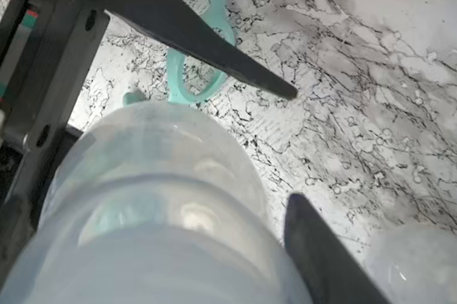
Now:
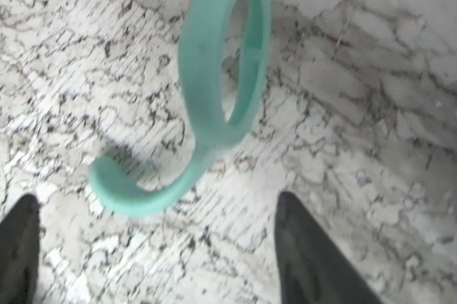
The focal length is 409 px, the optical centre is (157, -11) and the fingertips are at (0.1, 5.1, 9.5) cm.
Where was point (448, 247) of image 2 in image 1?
[403, 170]
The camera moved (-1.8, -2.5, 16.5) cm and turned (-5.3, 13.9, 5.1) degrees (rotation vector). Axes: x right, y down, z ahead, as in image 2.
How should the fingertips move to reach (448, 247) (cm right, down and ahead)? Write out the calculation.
In image 1: (403, 170)
Lens distortion: small
Corrected for the turn = (403, 170) rotated by (5.3, -13.9, -5.1) degrees = (289, 95)
Shift in x = 289 - 448 = -159 px
Pixels from centre = 289 - 157 = 132 px
Depth = (focal length * move right - pixels from centre * move ahead) / shift = (409 * (-1.8) - 132 * 16.5) / (-159) = (-736.2 - 2178) / (-159) = -2914.2 / (-159) = 18.3 cm
Right of the camera: about 13.0 cm
Down from the camera: about 10.7 cm
From the fingertips = (right, down, depth) - fingertips = (13.0, 10.7, 18.3) - (0.1, 5.1, 9.5) = (12.9, 5.6, 8.8) cm
If I closed now, would that point be between the fingertips? no
